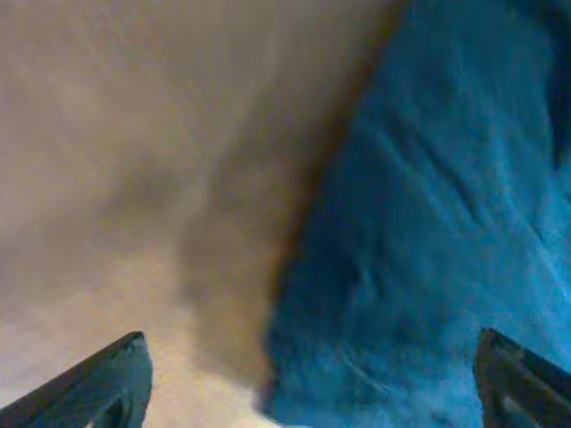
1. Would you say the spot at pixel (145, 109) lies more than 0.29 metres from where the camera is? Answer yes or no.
no
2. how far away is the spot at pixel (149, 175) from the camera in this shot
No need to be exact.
0.15 metres
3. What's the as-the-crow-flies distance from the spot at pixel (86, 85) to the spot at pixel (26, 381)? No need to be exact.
0.10 metres
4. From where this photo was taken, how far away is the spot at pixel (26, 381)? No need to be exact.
0.13 metres
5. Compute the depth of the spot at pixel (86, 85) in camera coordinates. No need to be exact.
0.14 metres
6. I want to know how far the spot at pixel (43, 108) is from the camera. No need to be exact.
0.14 metres
